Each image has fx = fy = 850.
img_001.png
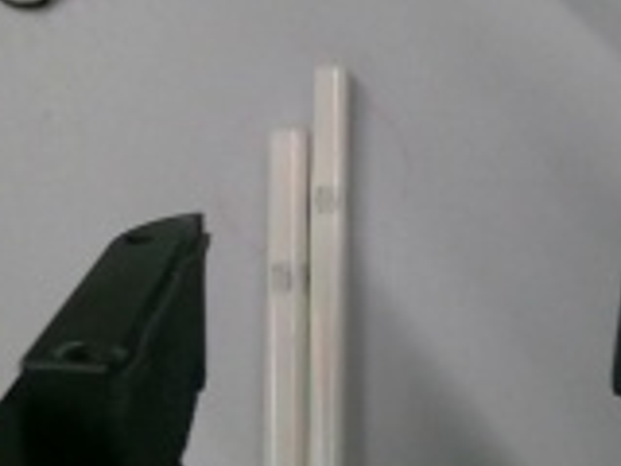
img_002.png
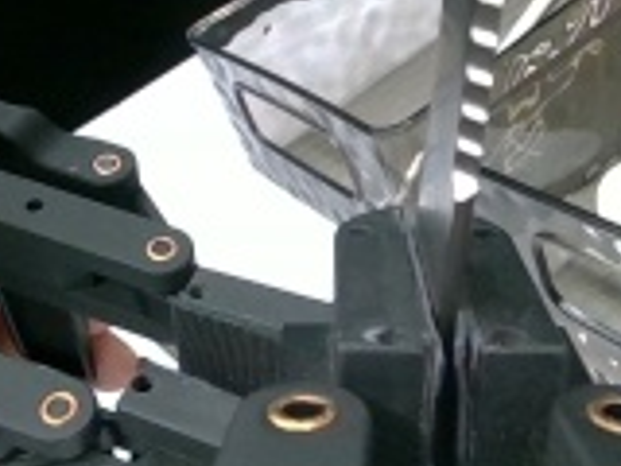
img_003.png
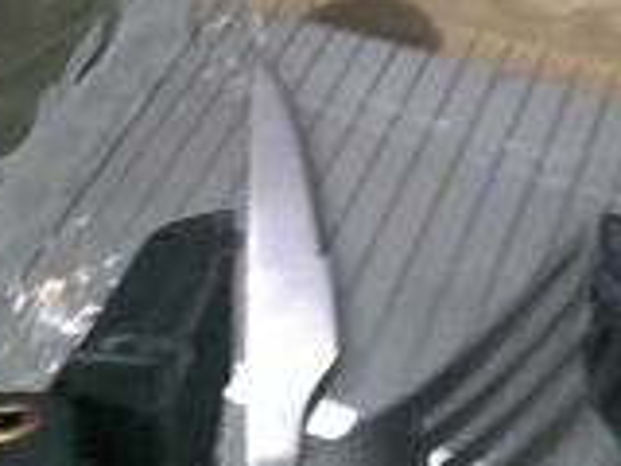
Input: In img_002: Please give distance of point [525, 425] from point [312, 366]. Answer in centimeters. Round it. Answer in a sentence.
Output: The straight-line distance between point [525, 425] and point [312, 366] is 2 cm.
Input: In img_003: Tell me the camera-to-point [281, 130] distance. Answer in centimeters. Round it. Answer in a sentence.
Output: Point [281, 130] is at a depth of 23 cm.
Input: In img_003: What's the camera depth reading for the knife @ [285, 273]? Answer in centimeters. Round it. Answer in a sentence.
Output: The knife @ [285, 273] sits 21 cm from the camera.
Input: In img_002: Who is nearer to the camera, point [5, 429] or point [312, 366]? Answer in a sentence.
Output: Between point [5, 429] and point [312, 366], the one closer to the camera is point [312, 366].
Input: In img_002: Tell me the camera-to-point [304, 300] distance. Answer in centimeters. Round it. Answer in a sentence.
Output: The estimated depth of point [304, 300] from the camera is 14 cm.
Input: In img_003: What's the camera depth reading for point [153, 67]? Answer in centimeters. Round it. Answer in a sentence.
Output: Measured from the camera, point [153, 67] is 24 cm away.
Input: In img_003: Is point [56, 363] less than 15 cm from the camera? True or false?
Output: False
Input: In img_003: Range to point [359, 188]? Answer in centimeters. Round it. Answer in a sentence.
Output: The camera is separated from point [359, 188] by 22 cm.
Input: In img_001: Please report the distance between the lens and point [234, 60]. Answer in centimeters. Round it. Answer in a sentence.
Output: In camera coordinates, point [234, 60] has a depth of 18 cm.
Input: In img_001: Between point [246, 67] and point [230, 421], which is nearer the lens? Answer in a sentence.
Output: For point [230, 421] versus point [246, 67], closer to the camera is point [230, 421].
